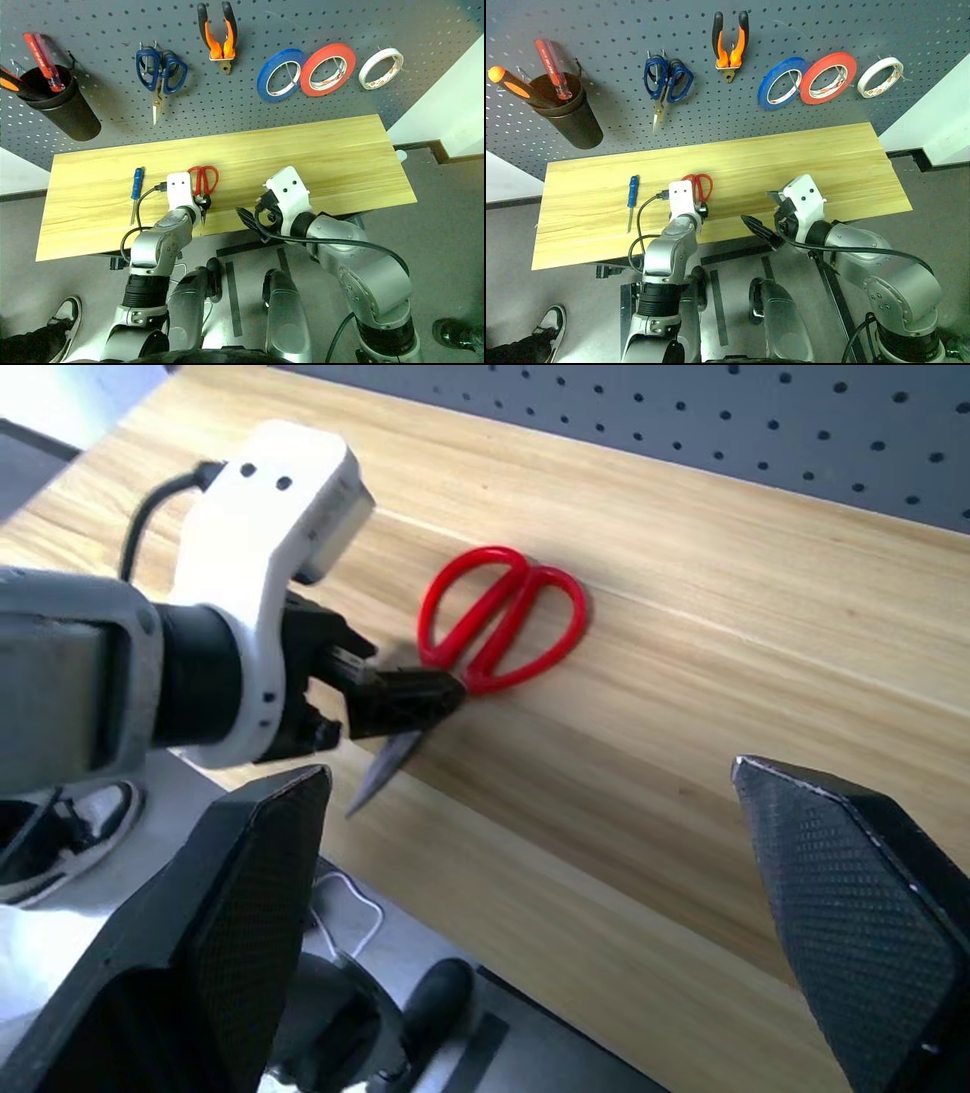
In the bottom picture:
Operator: how far away is pixel [823, 939] from the camera in this shot
[centimetres] Answer in a sentence.
Robot: Pixel [823, 939] is at a depth of 7.8 centimeters.
Operator: Which is the more faraway one, pixel [705, 1008] or the scissors @ [498, 639]? Answer in a sentence.
Robot: Between pixel [705, 1008] and the scissors @ [498, 639], the one lying at greater depth is the scissors @ [498, 639].
Operator: i need the depth for pixel [529, 905]
[centimetres] Answer in a sentence.
Robot: From where the picture was taken, pixel [529, 905] is about 24.5 centimeters away.
